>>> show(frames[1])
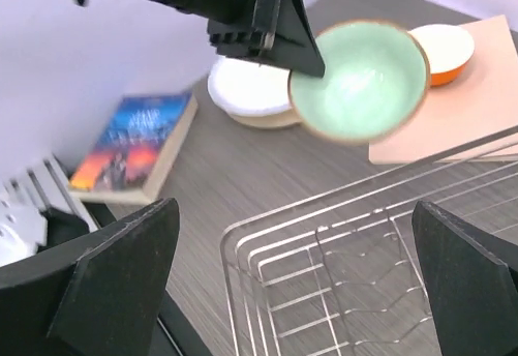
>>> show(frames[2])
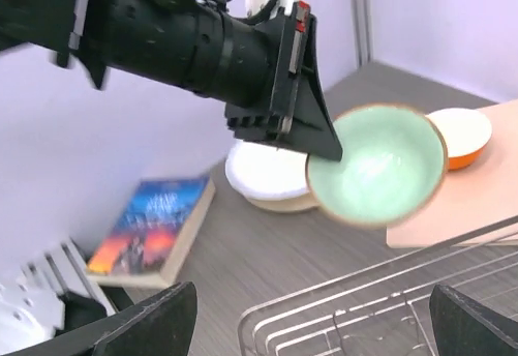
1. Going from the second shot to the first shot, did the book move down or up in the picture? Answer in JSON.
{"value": "up"}
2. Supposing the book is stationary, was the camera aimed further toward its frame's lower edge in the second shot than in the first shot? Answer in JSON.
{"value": "no"}
